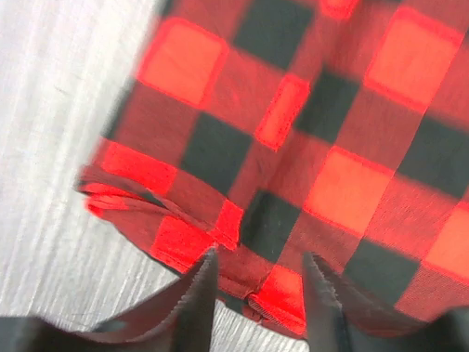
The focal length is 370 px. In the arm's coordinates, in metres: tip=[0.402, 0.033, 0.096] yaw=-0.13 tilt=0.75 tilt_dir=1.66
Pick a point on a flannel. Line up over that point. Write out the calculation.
Flannel: pixel (376, 131)
Spot straight below the gripper: (289, 226)
Gap right in the image ≈ 0.050 m
Gap up in the image ≈ 0.057 m
Image right, in the arm's axes = (cos(yaw), sin(yaw)) = (cos(-0.13), sin(-0.13)) = (0.992, -0.130)
Image up, in the arm's axes = (-sin(yaw), cos(yaw)) = (0.130, 0.992)
Move = gap right × image right + gap up × image up = 0.050 × (0.992, -0.130) + 0.057 × (0.130, 0.992) = (0.057, 0.050) m
Goal = tip + move = (0.402, 0.033) + (0.057, 0.050) = (0.459, 0.083) m
Length of the move = √(0.057² + 0.050²) = 0.076 m
Lined up already (within 0.02 m)? 0.076 ≥ 0.02, so no
